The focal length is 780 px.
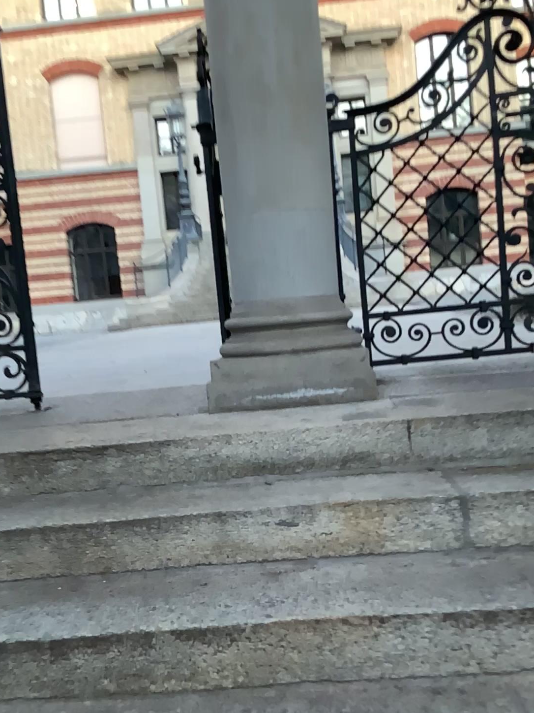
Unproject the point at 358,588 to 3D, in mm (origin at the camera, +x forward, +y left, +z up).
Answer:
(1632, -191, -486)

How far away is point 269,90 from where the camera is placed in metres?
2.61

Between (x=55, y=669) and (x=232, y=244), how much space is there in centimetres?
162

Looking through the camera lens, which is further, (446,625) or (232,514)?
(232,514)

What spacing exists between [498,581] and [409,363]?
5.89 ft

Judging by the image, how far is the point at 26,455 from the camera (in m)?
2.29

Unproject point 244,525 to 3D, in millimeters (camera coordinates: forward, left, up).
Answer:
(1883, 56, -409)

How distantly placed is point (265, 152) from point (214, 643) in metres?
1.67

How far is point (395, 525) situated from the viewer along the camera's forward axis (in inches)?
71.5

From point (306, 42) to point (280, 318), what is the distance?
0.93 metres

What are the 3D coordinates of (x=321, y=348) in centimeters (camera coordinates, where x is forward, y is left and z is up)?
(259, -18, 3)

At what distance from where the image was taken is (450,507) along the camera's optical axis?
1797 millimetres

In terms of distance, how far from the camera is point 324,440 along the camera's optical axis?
2.14 m

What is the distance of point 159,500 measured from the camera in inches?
80.1

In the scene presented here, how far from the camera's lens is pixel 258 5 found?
2.61 metres

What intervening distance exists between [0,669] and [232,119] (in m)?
1.86

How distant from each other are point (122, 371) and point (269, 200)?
2.05 m

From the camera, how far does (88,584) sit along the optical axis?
1.79 m

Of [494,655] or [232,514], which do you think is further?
[232,514]

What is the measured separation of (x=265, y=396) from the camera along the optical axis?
257 cm
